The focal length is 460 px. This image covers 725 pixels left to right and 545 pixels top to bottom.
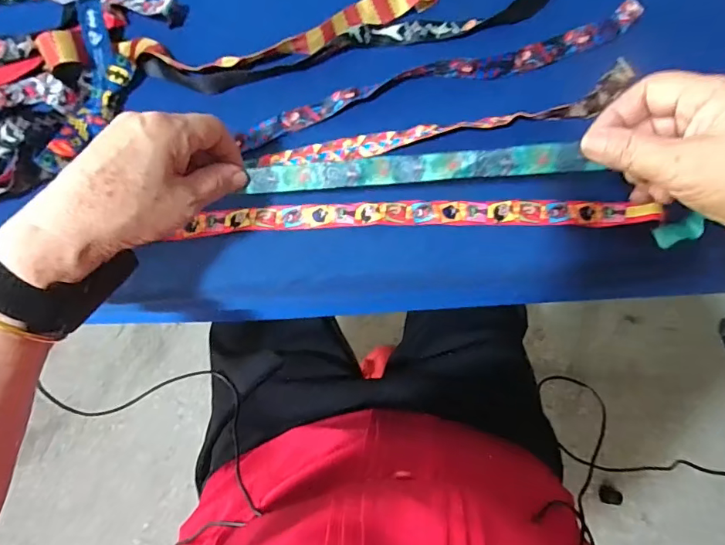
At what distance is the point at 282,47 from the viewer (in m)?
0.392

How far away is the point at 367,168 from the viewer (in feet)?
1.102

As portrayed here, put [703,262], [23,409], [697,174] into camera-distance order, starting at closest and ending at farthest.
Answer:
[697,174] → [23,409] → [703,262]

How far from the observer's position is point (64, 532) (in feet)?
3.335

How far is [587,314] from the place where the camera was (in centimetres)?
103.0

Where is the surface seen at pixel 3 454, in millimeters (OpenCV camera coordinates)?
(-225, 113, 284)

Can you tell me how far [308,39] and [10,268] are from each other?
0.282m

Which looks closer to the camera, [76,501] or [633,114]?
[633,114]

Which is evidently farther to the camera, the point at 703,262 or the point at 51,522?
the point at 51,522

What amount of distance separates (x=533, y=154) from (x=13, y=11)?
0.479 m

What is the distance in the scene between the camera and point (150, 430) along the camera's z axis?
1.065 metres

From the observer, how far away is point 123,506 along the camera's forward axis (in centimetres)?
103.4

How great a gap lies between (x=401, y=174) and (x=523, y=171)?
8.4 centimetres

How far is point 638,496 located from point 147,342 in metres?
1.140

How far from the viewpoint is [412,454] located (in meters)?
0.393

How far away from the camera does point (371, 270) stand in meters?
0.416

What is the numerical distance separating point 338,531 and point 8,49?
46.7cm

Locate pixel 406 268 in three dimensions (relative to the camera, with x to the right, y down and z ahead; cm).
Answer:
(4.0, -0.4, 42.2)

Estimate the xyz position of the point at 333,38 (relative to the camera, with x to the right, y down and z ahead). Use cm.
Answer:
(-2.6, -20.2, 39.7)

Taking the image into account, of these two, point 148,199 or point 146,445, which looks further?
point 146,445

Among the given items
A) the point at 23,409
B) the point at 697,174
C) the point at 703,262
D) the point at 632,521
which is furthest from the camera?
the point at 632,521

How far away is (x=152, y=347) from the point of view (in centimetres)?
108.3

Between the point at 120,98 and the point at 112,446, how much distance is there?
940 mm
